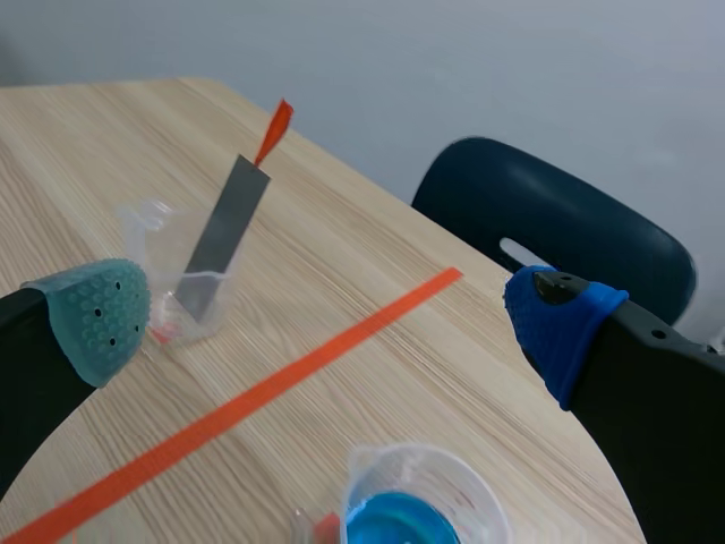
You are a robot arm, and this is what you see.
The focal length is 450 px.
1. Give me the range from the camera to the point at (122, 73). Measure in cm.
104.4 centimeters
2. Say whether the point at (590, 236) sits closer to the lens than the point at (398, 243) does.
no
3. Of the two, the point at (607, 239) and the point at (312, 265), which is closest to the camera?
the point at (312, 265)
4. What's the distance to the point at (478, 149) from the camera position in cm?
74.8 centimeters
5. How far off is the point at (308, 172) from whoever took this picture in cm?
67.6 centimeters
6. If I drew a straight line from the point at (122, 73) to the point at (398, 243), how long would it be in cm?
89.0 centimeters
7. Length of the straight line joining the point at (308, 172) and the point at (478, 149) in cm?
29.2 centimeters
